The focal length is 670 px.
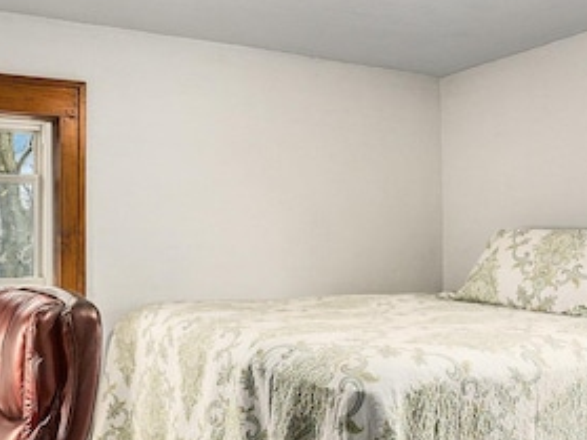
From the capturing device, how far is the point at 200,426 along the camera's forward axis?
237 centimetres

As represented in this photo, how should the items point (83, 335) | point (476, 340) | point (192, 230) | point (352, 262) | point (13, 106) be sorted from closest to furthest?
point (83, 335) → point (476, 340) → point (13, 106) → point (192, 230) → point (352, 262)

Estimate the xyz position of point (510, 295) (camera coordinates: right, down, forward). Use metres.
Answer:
(0.99, 0.37, 3.44)

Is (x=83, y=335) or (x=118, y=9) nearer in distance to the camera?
(x=83, y=335)

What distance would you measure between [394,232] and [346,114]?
2.56ft

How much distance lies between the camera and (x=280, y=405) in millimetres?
1867

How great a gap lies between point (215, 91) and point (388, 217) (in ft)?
4.49

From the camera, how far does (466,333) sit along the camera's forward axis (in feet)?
7.86

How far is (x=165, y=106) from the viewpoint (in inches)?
134

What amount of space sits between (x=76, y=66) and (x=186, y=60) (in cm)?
60

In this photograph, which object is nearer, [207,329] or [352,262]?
[207,329]

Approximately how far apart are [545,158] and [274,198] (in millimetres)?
1434

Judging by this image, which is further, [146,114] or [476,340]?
[146,114]

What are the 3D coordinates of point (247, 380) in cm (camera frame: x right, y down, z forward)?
(-15, 50, 209)

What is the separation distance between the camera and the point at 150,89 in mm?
3360

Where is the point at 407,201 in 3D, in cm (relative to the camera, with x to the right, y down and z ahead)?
(66, -11, 438)

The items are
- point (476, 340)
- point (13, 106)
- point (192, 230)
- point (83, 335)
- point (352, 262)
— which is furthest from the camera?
point (352, 262)

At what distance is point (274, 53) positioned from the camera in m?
3.82

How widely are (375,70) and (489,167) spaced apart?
34.2 inches

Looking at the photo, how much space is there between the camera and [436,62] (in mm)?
4194

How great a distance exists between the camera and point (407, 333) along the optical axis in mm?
2366

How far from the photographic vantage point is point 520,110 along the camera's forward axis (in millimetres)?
4078

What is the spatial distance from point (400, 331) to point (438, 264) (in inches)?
85.2
